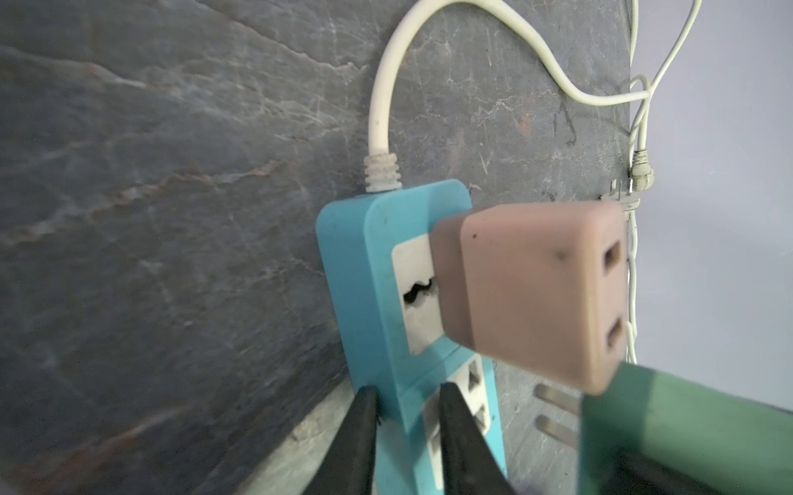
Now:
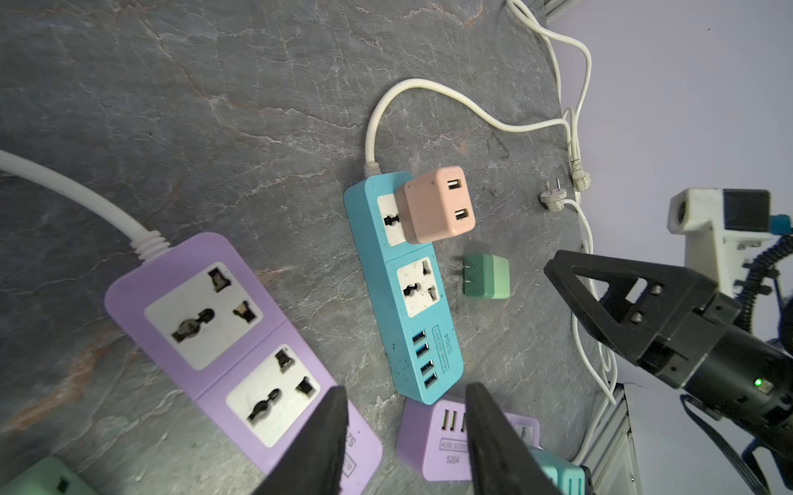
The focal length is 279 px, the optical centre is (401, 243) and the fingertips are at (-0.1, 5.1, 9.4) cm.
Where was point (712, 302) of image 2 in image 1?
out of view
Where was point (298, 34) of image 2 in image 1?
out of view
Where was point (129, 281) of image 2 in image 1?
out of view
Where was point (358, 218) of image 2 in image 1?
[345, 284]
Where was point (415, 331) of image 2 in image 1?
out of view
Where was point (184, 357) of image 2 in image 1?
out of view
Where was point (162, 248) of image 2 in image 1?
out of view
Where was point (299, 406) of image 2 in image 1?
out of view
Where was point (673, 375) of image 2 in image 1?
out of view
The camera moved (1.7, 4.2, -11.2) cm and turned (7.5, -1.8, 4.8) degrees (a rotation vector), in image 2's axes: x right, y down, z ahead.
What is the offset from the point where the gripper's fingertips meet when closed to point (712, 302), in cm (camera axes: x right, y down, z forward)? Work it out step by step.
In image 1: out of view, so can't triangulate
Depth by eye ≈ 17.2 cm
Right of the camera ≈ 19.3 cm
Down from the camera ≈ 3.5 cm
From the fingertips = (right, down, depth) - fingertips = (19.3, 3.5, 17.2) - (-0.1, 5.1, 9.4) = (19.4, -1.6, 7.8) cm
Between the fingers? no
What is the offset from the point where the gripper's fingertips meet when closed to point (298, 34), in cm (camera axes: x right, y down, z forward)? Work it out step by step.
In image 1: out of view, so can't triangulate
Depth by eye ≈ 20.4 cm
Right of the camera ≈ -7.6 cm
Down from the camera ≈ -14.3 cm
From the fingertips = (right, down, depth) - fingertips = (-7.6, -14.3, 20.4) - (-0.1, 5.1, 9.4) = (-7.5, -19.4, 11.0) cm
Between the fingers? no
